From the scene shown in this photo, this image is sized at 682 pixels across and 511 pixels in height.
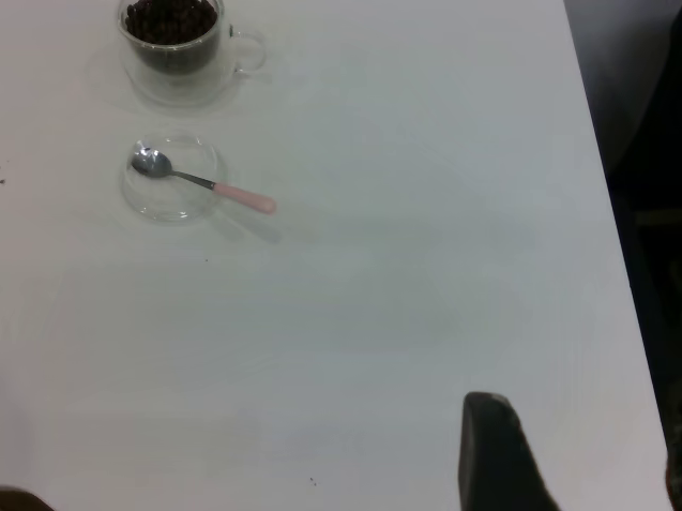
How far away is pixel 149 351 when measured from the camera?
0.476 m

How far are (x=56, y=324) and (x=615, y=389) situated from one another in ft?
1.360

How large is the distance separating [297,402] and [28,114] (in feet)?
1.144

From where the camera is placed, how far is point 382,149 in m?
0.579

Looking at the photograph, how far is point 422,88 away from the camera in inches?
24.28

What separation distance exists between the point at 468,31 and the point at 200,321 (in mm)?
396

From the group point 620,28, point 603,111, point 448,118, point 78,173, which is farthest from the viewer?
point 603,111

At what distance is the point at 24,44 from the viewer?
610mm

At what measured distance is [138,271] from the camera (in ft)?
1.662

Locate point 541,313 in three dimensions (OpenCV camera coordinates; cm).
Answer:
(15.6, 4.5, 51.2)

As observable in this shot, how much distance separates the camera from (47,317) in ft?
1.586

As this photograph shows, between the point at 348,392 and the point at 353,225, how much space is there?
142mm

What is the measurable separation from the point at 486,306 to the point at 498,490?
1.412 feet

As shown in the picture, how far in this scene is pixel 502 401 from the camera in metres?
0.472

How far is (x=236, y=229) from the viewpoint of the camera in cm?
53.0

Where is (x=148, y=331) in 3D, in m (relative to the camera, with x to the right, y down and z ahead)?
(-0.143, 0.057, 0.483)

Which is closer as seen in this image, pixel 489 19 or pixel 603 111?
pixel 489 19

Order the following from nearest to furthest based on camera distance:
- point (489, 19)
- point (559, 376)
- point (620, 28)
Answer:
point (559, 376) < point (489, 19) < point (620, 28)

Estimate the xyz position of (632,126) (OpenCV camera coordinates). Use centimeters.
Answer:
(42.6, -18.8, 96.8)

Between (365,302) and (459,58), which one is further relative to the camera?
(459,58)

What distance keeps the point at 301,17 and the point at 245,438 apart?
415 mm

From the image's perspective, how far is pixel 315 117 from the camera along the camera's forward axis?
59.2 centimetres
